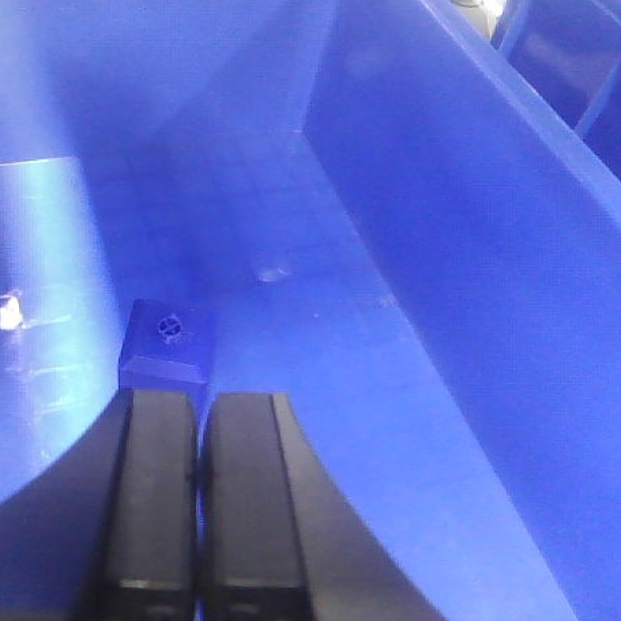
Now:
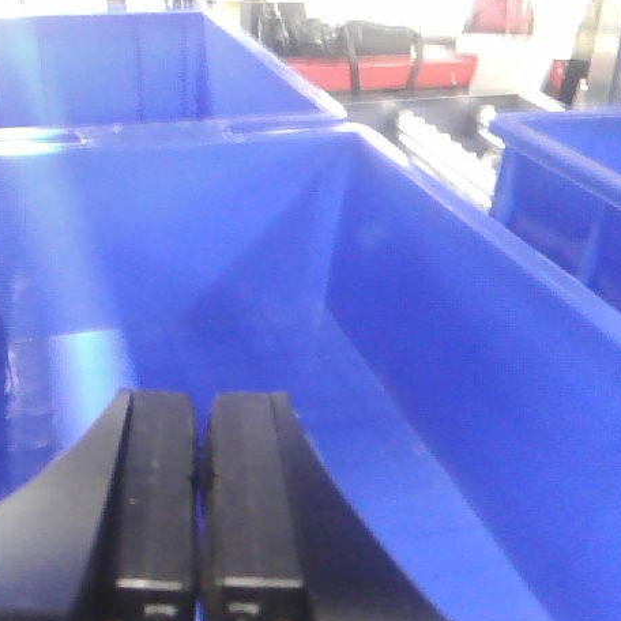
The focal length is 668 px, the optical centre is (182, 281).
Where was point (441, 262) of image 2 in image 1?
[439, 106]
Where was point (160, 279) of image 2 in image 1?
[119, 103]
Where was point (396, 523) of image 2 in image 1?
[357, 378]
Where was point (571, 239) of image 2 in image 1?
[584, 70]
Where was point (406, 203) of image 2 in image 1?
[407, 28]
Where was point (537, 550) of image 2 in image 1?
[494, 414]
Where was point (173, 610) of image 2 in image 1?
moved
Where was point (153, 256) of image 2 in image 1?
[111, 77]
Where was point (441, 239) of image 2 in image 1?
[443, 78]
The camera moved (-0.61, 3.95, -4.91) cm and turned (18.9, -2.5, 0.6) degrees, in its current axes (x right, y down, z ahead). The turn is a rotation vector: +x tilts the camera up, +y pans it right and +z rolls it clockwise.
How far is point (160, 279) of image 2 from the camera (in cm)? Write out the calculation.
Same point in image 1: (119, 103)
Lens distortion: small
With the camera's turn undone = (119, 103) rotated by (-18.9, 2.5, -0.6) degrees = (149, 328)
Disparity in y = 328 - 279 = 49 px
Pixels from centre = 328 - 281 = 47 px
Depth = (focal length * move down - pixels from centre * move ahead) / disparity = (668 * 3.95 - 47 * (-4.91)) / 49 = (2638.6 - (-230.77)) / 49 = 2869.37 / 49 = 58.6 cm
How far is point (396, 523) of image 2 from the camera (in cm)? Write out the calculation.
Same point in image 1: (357, 378)
Lens distortion: small
With the camera's turn undone = (357, 378) rotated by (-18.9, 2.5, -0.6) degrees = (413, 625)
Disparity in y = 625 - 523 = 102 px
Pixels from centre = 625 - 281 = 344 px
Depth = (focal length * move down - pixels from centre * move ahead) / disparity = (668 * 3.95 - 344 * (-4.91)) / 102 = (2638.6 - (-1689.04)) / 102 = 4327.64 / 102 = 42.4 cm
